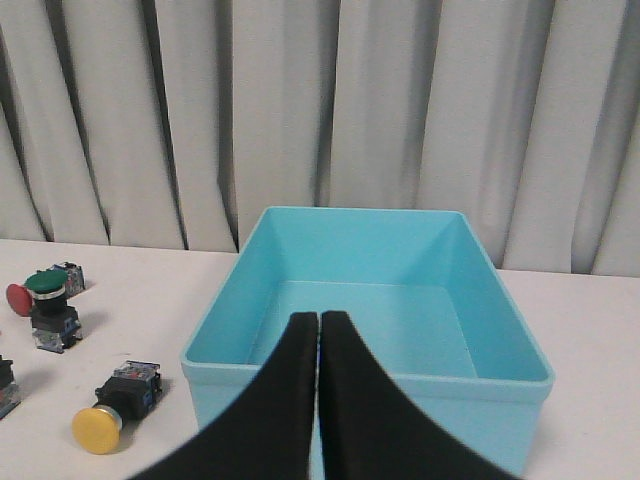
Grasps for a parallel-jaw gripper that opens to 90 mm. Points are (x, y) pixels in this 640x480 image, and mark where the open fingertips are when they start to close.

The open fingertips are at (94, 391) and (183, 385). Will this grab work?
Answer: Yes

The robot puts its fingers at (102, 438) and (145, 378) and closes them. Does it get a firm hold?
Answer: No

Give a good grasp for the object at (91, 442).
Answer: [[68, 445], [165, 381]]

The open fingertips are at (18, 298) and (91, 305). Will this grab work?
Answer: Yes

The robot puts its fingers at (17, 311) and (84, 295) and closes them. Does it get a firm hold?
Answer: Yes

